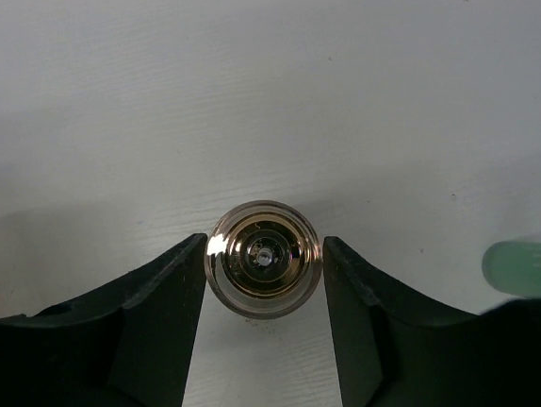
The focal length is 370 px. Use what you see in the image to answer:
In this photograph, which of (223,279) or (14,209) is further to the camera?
(14,209)

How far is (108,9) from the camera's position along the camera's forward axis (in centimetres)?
23.4

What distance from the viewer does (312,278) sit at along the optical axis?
0.143 metres

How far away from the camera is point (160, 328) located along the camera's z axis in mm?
97

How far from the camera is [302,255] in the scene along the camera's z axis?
0.460 feet

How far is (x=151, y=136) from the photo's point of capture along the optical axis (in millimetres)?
227

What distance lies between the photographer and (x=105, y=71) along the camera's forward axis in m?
0.231

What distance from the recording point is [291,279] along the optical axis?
140 mm

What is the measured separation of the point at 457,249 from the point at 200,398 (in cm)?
17.6

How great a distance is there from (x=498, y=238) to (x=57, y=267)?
0.875 feet

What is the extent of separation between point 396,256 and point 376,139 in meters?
0.072

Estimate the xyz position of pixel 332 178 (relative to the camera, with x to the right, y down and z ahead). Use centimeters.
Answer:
(3.8, -1.5, 22.4)

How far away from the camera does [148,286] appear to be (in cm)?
9.2

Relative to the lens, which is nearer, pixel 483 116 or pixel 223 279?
pixel 223 279

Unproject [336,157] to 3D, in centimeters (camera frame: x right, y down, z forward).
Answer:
(4.1, -2.8, 22.5)

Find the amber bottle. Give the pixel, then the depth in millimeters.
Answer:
(264, 257), 140 millimeters

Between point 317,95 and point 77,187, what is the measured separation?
0.157 metres

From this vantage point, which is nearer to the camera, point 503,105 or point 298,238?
point 298,238
